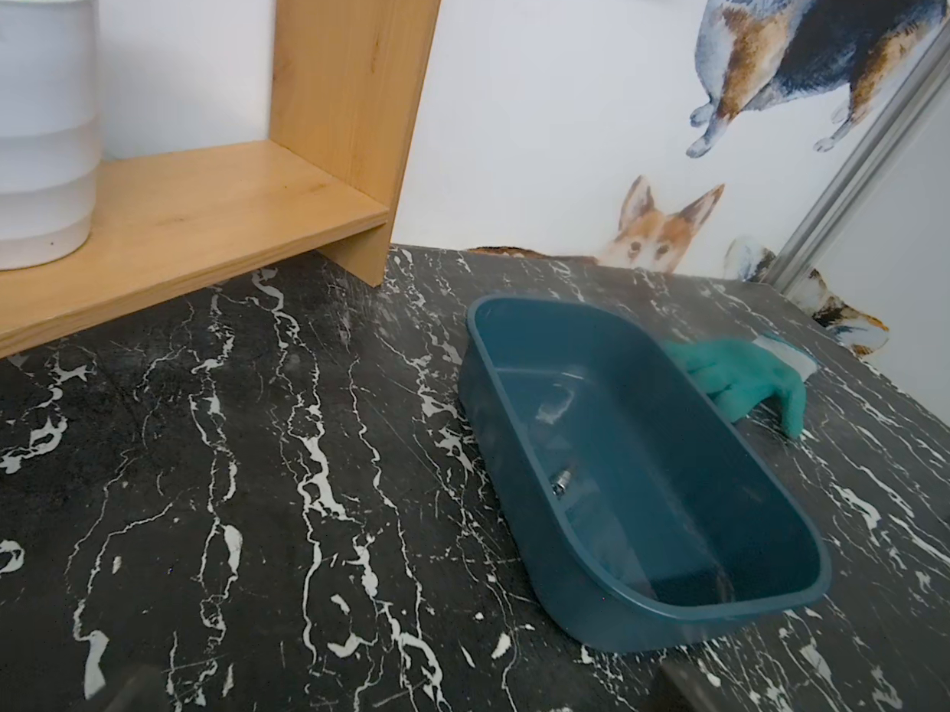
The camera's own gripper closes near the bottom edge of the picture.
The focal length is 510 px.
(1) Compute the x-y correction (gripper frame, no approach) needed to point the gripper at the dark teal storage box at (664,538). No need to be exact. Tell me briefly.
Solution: Move 17cm right and 14cm down.
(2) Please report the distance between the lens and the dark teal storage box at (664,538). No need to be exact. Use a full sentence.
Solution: The camera is separated from the dark teal storage box at (664,538) by 34cm.
